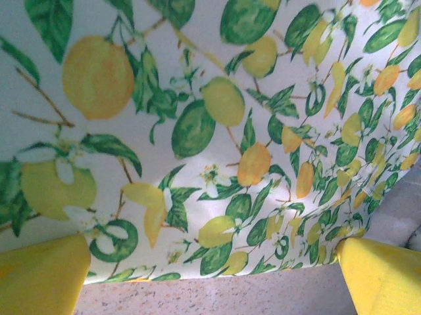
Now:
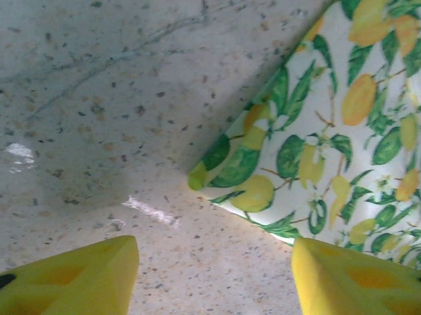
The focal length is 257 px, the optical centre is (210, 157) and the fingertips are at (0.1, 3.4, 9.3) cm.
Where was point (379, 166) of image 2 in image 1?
[192, 158]
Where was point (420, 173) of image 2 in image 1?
[268, 147]
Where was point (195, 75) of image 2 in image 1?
out of view
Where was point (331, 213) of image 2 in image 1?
[148, 228]
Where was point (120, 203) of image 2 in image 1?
out of view
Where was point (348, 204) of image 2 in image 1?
[172, 210]
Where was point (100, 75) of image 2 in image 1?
out of view
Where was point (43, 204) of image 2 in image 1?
out of view
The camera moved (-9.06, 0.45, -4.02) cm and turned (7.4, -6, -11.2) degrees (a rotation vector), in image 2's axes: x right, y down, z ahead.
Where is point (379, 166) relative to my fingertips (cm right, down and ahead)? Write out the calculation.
Match in image 1: (192, 158)
Lens distortion: small
Corrected for the turn = (192, 158) rotated by (-7.4, 6, 11.2) degrees = (216, 190)
Parallax in x = 216 - 379 = -163 px
Pixels from centre = 216 - 210 = 6 px
Depth = (focal length * move right - pixels from centre * move ahead) / parallax = (257 * (-9.06) - 6 * (-4.02)) / (-163) = (-2328.42 - (-24.12)) / (-163) = -2304.3 / (-163) = 14.1 cm
Right of the camera = (x - centre x) * depth / focal length = (379 - 210) * 14.1 / 257 = 9.3 cm
Down from the camera = (y - centre y) * depth / focal length = (166 - 157) * 14.1 / 257 = 0.5 cm
Offset = (right, down, depth) - fingertips = (9.3, 0.5, 14.1) - (0.1, 3.4, 9.3) = (9.2, -2.9, 4.8) cm
Would the fingertips close on that exact spot? no
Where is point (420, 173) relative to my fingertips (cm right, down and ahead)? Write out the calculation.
Match in image 1: (268, 147)
Lens distortion: small
Corrected for the turn = (268, 147) rotated by (-7.4, 6, 11.2) degrees = (295, 195)
Parallax in x = 295 - 420 = -125 px
Pixels from centre = 295 - 210 = 85 px
Depth = (focal length * move right - pixels from centre * move ahead) / parallax = (257 * (-9.06) - 85 * (-4.02)) / (-125) = (-2328.42 - (-341.7)) / (-125) = -1986.72 / (-125) = 15.9 cm
Right of the camera ~ 13.2 cm
Down from the camera ~ 1.0 cm
Offset = (right, down, depth) - fingertips = (13.2, 1.0, 15.9) - (0.1, 3.4, 9.3) = (13.1, -2.4, 6.6) cm
Would the fingertips close on that exact spot? no
